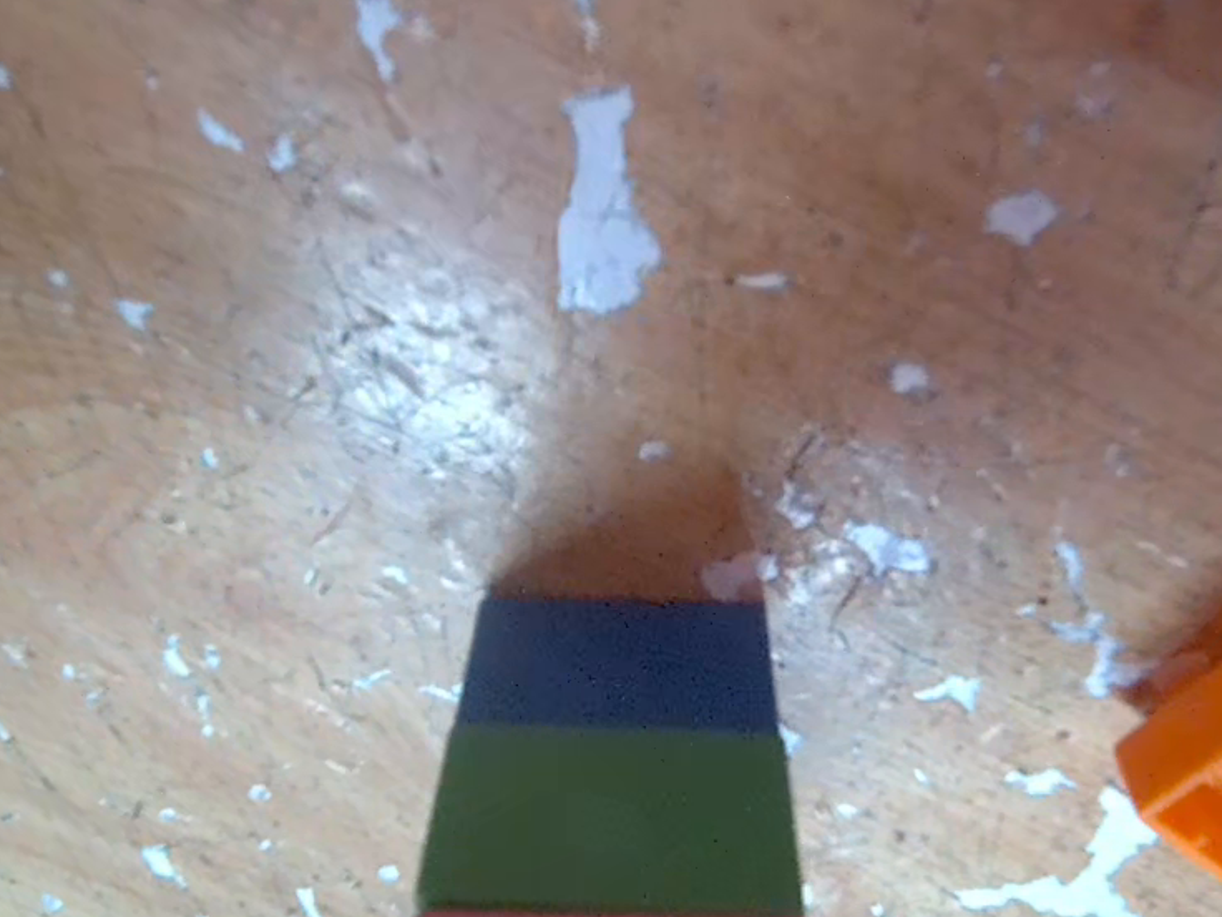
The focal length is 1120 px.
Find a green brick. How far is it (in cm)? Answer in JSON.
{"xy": [588, 821], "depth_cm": 9.4}
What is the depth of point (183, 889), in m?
0.155
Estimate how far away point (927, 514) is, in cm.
11.5
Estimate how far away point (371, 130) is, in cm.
10.1
